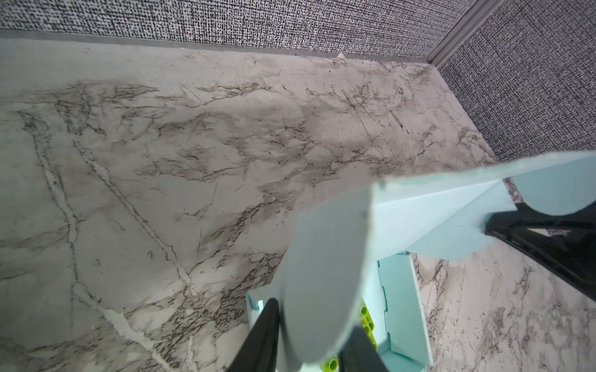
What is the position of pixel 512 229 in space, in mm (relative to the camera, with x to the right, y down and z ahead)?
(143, 25, 145)

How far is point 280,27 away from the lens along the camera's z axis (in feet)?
1.151

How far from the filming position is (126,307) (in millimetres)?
161

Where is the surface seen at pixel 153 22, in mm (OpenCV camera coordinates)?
(-200, -206, 271)

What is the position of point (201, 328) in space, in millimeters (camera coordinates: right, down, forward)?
(-88, 107, 174)

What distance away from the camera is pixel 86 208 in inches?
6.85

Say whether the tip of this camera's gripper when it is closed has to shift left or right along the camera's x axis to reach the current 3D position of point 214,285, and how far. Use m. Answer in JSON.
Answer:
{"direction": "left", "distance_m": 0.083}

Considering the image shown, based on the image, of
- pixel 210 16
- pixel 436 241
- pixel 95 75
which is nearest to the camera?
pixel 436 241

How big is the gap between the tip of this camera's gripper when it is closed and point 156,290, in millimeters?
149

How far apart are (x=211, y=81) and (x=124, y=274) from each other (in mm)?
224

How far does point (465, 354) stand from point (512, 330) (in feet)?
0.391

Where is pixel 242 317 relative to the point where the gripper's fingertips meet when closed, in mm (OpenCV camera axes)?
(-58, 56, 94)

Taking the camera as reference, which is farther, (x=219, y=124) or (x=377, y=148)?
(x=377, y=148)

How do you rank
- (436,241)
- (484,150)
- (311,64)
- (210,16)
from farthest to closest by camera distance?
(484,150)
(311,64)
(210,16)
(436,241)

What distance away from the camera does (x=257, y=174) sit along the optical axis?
24.7 centimetres

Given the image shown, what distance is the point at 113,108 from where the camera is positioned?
0.694 feet

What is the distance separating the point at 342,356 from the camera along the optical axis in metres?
0.069

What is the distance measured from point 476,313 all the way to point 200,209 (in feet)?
1.279

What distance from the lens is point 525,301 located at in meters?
0.352

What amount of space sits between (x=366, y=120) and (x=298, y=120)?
5.34 inches

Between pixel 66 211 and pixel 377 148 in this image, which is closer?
pixel 66 211

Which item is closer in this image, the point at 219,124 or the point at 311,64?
the point at 219,124

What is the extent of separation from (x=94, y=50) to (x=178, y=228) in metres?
0.211

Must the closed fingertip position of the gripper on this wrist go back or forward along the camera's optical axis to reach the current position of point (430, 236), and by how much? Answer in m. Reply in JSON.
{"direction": "forward", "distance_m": 0.069}

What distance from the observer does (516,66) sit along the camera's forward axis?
502 millimetres

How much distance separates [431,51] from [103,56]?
734mm

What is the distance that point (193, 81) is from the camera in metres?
0.260
